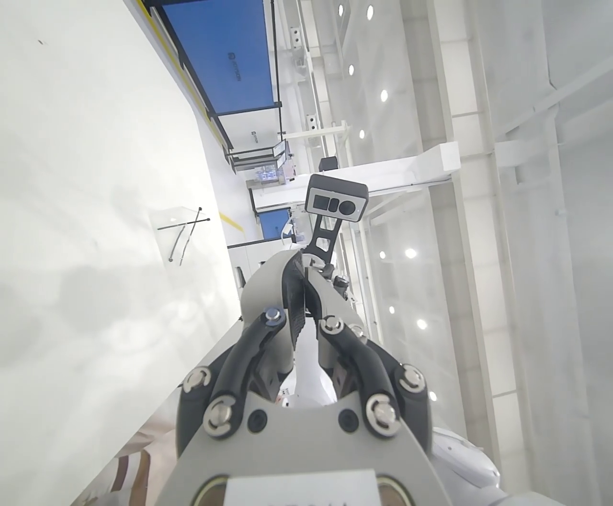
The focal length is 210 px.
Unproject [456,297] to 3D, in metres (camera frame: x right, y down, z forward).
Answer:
(2.328, 0.558, 3.213)

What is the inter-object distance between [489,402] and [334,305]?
4.23 m

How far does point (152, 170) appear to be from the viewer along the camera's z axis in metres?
0.31

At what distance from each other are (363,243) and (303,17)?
461.8 cm

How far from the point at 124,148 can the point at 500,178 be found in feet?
13.42

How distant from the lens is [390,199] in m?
4.01

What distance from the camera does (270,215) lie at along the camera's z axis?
3427mm

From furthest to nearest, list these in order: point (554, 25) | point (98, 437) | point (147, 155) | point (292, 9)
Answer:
point (292, 9), point (554, 25), point (147, 155), point (98, 437)

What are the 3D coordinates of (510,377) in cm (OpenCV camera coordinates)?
(282.4, 157.7, 287.0)

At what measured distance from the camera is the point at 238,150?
8.982 ft

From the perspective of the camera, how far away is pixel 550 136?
7.839 ft

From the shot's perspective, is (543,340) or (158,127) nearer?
(158,127)

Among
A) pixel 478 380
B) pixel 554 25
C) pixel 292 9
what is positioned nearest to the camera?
pixel 554 25

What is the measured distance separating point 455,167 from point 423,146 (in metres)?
0.75

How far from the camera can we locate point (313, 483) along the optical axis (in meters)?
0.05

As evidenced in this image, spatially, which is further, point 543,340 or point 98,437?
point 543,340

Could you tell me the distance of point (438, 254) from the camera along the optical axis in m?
3.25

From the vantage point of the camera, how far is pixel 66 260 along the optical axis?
17.1 cm

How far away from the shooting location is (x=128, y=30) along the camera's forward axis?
1.020 feet

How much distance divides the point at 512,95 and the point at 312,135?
2.81 m

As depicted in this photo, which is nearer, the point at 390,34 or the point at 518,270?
the point at 518,270

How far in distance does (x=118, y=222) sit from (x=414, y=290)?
4.26 metres

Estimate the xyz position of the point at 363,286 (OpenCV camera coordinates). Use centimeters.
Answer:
(145.9, 61.7, 497.7)
